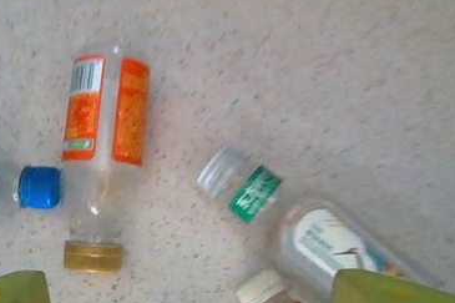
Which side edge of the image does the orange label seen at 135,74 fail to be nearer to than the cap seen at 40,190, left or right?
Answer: left
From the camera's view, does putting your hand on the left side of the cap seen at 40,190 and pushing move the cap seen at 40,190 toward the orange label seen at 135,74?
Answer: yes
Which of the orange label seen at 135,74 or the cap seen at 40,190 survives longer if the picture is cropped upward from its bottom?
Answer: the orange label
